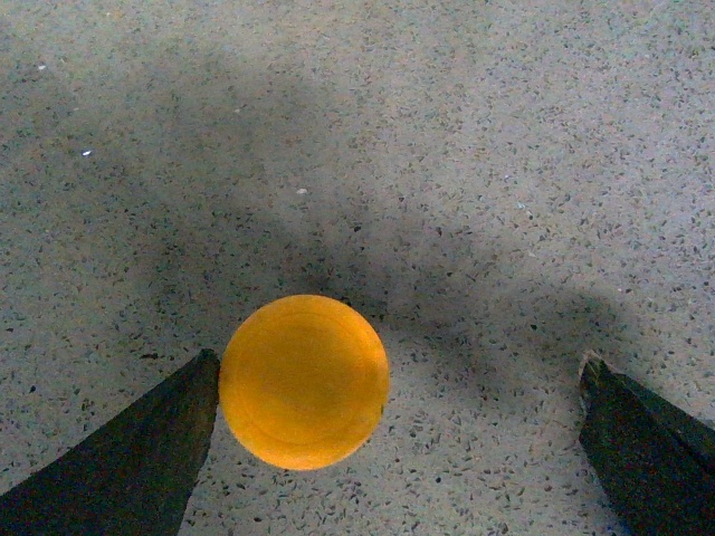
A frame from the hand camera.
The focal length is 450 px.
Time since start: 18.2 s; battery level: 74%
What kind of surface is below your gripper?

It is a grey, speckled surface that looks like concrete or stone.

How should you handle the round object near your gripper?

Grip it gently by its edges.

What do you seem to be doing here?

I seem to be reaching for or placing a round orange disc with my gripper.

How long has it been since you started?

18.2 seconds

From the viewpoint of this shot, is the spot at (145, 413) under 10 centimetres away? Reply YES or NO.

YES.

